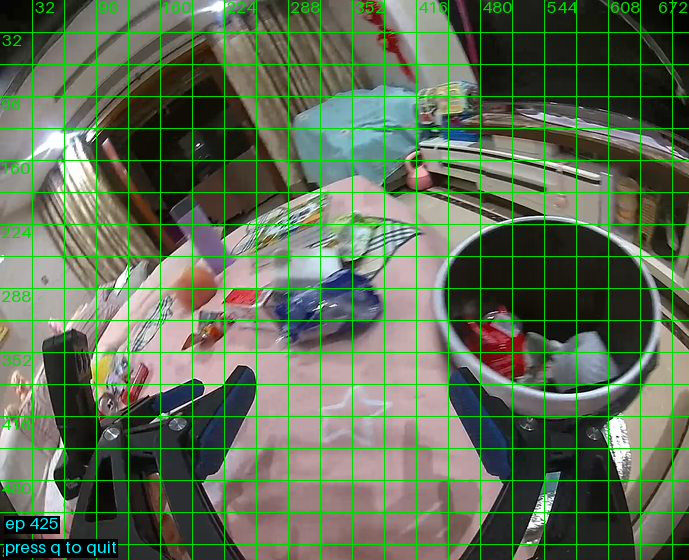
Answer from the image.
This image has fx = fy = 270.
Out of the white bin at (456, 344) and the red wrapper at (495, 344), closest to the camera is the white bin.
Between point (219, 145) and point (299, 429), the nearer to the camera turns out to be point (299, 429).
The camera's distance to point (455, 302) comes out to 228 mm.
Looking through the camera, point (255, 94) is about 1735 mm away.
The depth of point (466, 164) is 1154 mm.
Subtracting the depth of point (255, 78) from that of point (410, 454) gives -1498 mm.
